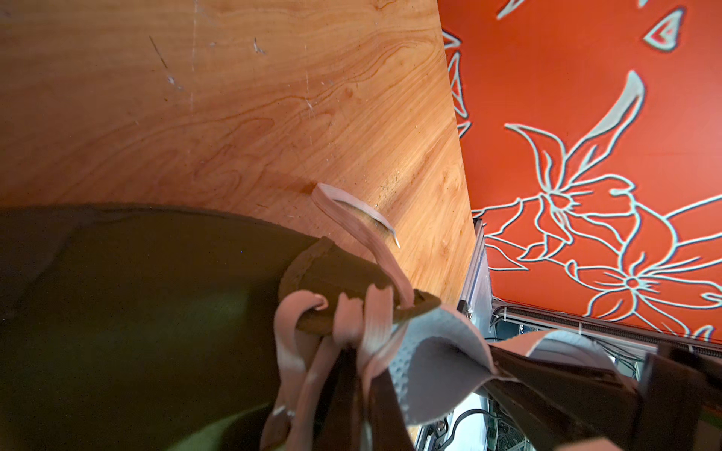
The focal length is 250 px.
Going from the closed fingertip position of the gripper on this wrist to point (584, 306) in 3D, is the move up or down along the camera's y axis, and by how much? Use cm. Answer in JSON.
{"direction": "down", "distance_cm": 15.3}

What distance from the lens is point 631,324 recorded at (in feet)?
1.911

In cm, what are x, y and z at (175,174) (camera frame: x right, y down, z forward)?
(-8.4, -1.8, 11.2)

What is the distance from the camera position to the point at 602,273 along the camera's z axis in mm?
549

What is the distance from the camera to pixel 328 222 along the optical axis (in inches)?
7.54

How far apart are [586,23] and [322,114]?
432 millimetres

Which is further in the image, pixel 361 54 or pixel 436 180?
pixel 436 180

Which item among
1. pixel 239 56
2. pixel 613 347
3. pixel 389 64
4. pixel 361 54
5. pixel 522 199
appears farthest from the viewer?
pixel 613 347

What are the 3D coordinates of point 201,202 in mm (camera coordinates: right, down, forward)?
(-78, -7, 121)

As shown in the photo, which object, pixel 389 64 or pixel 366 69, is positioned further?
pixel 389 64

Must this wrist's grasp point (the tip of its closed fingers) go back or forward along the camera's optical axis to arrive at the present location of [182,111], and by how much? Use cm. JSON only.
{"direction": "forward", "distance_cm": 1.9}

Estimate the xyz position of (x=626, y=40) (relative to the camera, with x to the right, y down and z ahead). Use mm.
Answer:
(363, -231, 350)

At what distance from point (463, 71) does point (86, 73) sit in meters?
0.515

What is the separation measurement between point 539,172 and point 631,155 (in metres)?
0.128

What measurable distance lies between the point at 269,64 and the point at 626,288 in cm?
76.6

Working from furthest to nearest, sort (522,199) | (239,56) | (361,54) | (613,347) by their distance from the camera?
1. (613,347)
2. (522,199)
3. (361,54)
4. (239,56)

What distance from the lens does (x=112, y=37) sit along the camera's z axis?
9.5 centimetres

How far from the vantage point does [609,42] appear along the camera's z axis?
0.359 meters

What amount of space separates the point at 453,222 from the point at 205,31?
1.311ft

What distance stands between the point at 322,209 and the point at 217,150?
0.248ft

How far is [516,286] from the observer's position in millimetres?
687

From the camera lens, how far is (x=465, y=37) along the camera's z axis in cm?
43.9

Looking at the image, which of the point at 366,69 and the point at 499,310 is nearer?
the point at 366,69

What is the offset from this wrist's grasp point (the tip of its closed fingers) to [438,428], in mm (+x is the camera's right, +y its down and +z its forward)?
(113, 253, 294)

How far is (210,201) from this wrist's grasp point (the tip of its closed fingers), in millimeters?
100

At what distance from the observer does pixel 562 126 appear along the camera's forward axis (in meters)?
0.441

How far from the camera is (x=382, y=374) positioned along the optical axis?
0.079 metres
